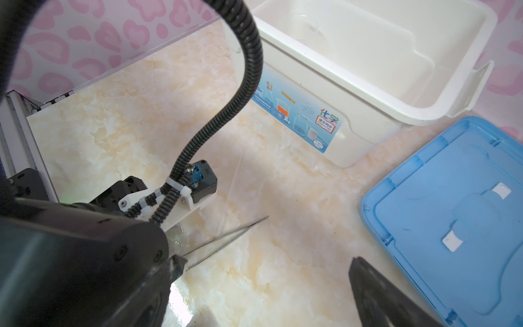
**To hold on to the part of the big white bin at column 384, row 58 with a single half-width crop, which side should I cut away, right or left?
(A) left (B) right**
(A)

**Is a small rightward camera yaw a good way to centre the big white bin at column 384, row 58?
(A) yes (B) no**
(A)

